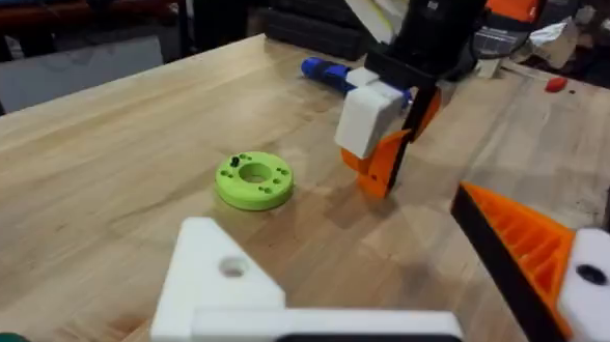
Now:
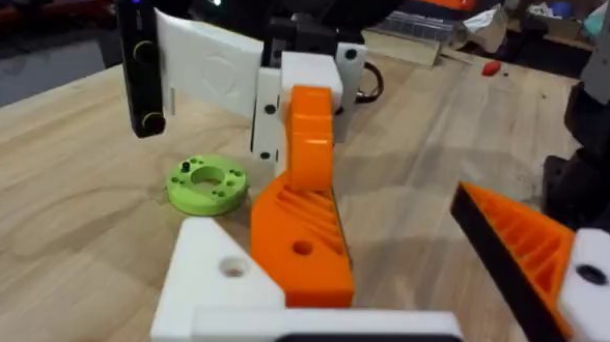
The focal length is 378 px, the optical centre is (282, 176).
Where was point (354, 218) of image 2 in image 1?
[397, 226]
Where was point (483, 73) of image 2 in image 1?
[547, 89]
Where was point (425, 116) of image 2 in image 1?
[480, 130]
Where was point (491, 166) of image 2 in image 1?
[548, 186]
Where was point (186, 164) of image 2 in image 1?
[235, 159]
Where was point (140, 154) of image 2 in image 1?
[194, 146]
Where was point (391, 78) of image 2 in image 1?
hidden
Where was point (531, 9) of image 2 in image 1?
[606, 24]
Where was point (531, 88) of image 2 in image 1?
[599, 108]
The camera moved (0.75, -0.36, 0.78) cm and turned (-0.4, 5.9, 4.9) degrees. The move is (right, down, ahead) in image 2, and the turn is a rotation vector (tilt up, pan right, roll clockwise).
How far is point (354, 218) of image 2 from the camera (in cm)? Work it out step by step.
In image 1: (397, 226)
Lens distortion: small
Corrected for the turn = (397, 226) rotated by (0.4, -5.9, -4.9) degrees = (359, 214)
Shift in x = 359 − 354 = 5 px, too small to triangulate
Estimated depth ≈ 41.5 cm
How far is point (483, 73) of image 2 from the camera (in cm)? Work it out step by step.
In image 1: (547, 89)
Lens distortion: small
Corrected for the turn = (547, 89) rotated by (0.4, -5.9, -4.9) degrees = (485, 72)
Shift in x = 485 − 483 = 2 px, too small to triangulate
Estimated depth ≈ 78.3 cm
